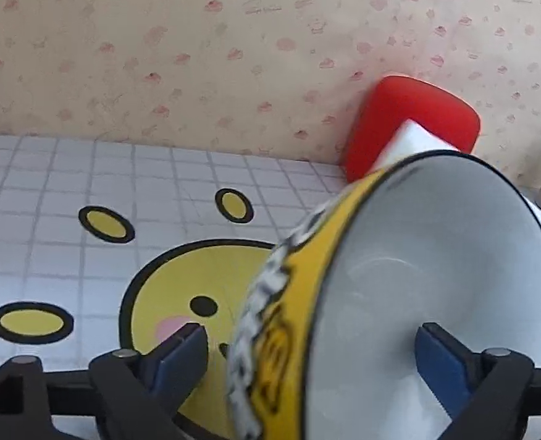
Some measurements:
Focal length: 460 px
**Find the depth of the point at <60, 13>. Report lengths in m.**
0.222 meters

**From where this photo was taken, how far away is the point at <341, 13>? Report lengths in m.**
0.267 meters

**which is deeper the point at <404, 2> or the point at <484, 286>**
The point at <404, 2>

**Estimate how far the point at <331, 81> lies from the point at <404, 2> in the physical scene. Report lengths in m.**
0.074 meters

